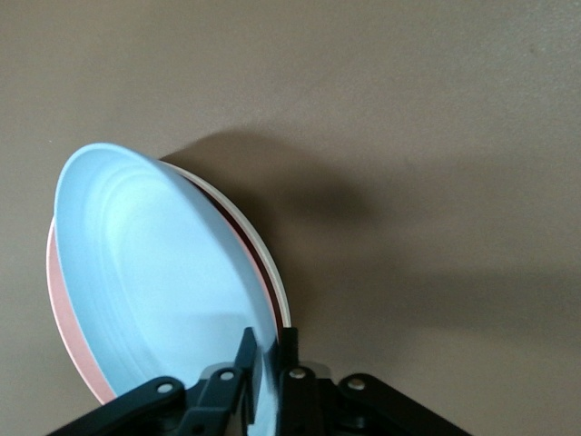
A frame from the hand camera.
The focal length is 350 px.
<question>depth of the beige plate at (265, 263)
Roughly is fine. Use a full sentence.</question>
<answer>The depth of the beige plate at (265, 263) is 17 centimeters.</answer>
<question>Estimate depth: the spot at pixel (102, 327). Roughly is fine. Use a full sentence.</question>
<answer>The z-distance from the camera to the spot at pixel (102, 327) is 23 centimeters.</answer>
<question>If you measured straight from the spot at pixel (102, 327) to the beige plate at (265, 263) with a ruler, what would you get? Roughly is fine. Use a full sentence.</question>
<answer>The distance from the spot at pixel (102, 327) to the beige plate at (265, 263) is 13 centimeters.</answer>
